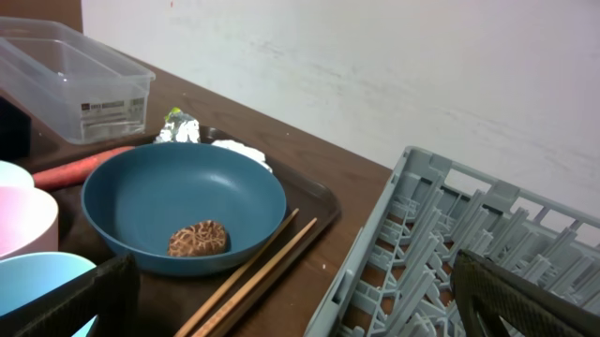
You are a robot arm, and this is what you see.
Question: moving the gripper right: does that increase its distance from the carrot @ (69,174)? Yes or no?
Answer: yes

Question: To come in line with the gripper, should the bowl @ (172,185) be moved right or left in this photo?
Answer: right

